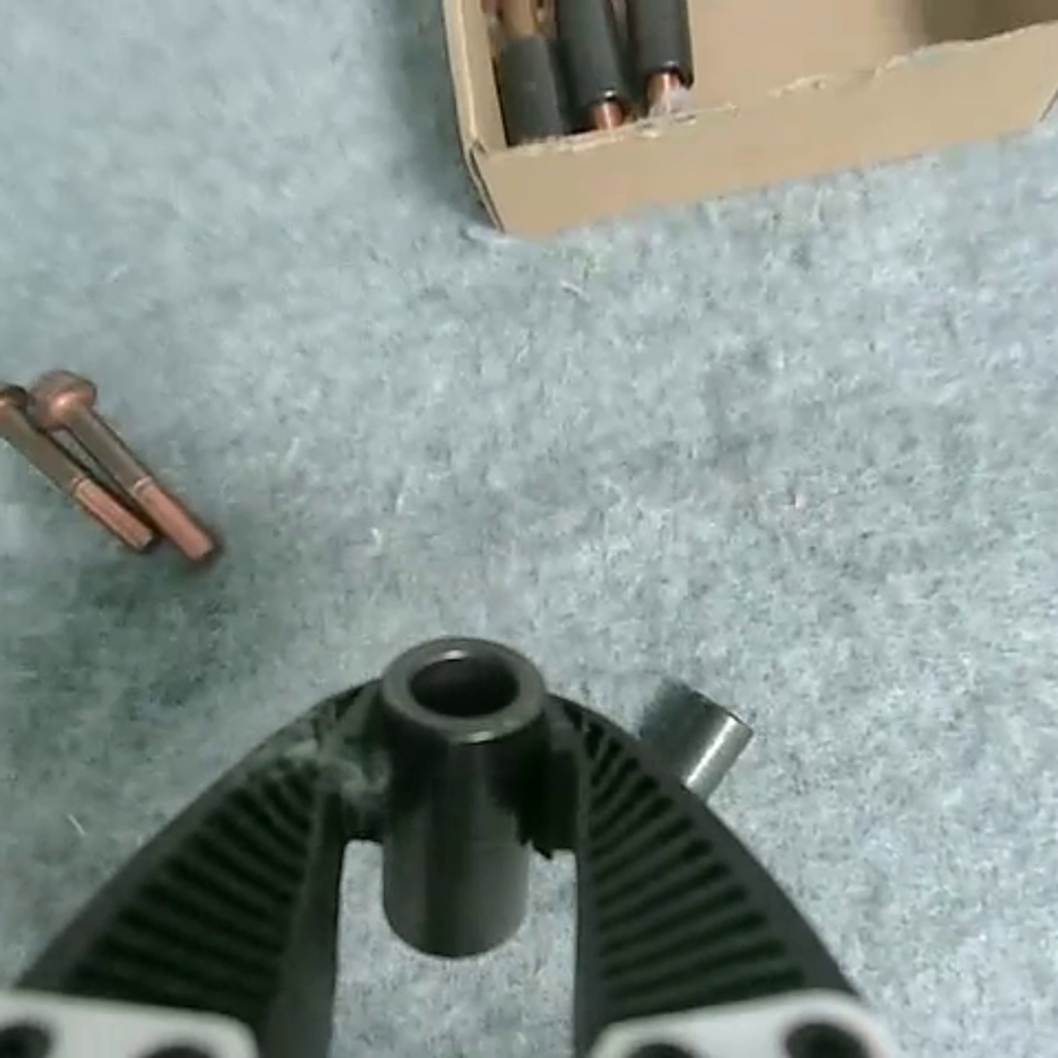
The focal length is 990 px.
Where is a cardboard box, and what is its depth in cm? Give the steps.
Pixel: (772, 122)
Opposite edges: (457, 117), (1041, 117)
Size in the image = 1041 - 457 = 584 px
Physical size ≈ 16.3 cm
Depth = focal length · physical size / size in the image = 990 · 16.3 / 584 = 27.6 cm
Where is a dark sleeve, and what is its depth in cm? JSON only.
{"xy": [459, 805], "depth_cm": 11.2}
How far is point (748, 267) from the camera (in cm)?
28.8
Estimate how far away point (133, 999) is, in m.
0.078
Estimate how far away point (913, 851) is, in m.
0.246
